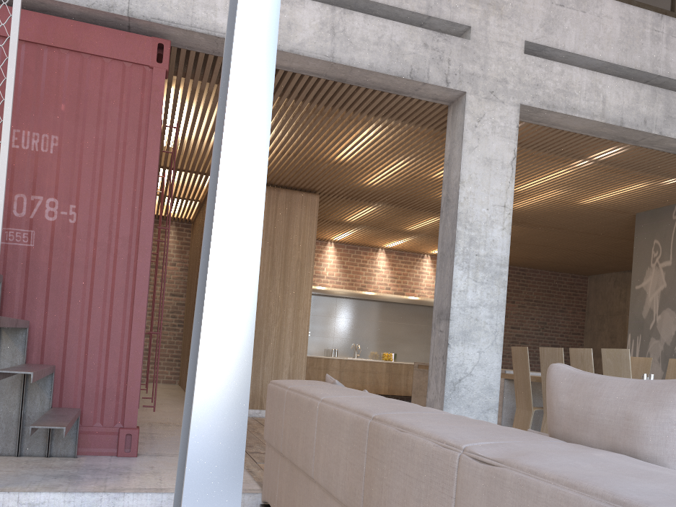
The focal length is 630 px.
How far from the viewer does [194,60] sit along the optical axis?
228 inches

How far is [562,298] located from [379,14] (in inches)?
433

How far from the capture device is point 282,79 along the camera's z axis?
5.69m

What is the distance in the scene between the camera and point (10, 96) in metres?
3.55

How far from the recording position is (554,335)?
1477 cm

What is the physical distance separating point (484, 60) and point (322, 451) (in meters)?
4.20

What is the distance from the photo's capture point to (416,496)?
1.64 meters

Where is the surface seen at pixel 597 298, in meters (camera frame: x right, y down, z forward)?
(6.08, 1.05, 14.81)

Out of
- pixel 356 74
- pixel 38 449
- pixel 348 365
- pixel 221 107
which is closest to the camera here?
pixel 221 107

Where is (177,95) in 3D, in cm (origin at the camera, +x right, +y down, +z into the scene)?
(-150, -146, 618)

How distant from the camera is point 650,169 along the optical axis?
282 inches

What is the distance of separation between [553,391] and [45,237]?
392cm

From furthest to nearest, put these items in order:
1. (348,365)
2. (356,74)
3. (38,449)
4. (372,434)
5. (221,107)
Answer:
1. (348,365)
2. (356,74)
3. (38,449)
4. (372,434)
5. (221,107)

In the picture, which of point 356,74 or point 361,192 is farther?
point 361,192

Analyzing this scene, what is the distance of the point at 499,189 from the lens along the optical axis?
5.56 m

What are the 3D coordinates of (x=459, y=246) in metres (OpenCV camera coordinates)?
(1.02, -0.06, 5.38)

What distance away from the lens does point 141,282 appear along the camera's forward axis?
4.67m

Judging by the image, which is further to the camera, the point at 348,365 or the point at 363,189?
the point at 348,365

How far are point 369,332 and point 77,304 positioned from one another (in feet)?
29.1

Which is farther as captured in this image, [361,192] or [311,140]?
[361,192]

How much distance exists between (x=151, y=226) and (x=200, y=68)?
1578mm

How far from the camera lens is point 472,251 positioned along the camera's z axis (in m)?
5.41

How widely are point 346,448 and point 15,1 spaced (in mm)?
3041
